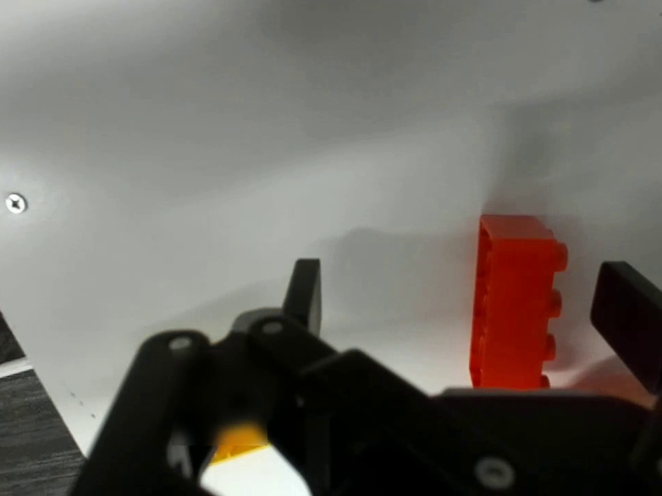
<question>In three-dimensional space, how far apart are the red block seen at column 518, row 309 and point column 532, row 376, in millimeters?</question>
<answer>About 24mm, straight-line.</answer>
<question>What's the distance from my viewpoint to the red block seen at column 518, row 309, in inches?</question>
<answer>Around 6.1in.</answer>
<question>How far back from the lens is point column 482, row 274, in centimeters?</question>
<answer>Approximately 17.9cm.</answer>
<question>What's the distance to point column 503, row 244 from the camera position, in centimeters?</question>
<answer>15.1cm from the camera.</answer>
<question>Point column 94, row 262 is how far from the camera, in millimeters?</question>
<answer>I'd say 210mm.</answer>
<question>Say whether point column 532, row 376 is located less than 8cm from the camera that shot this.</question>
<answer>Nope.</answer>
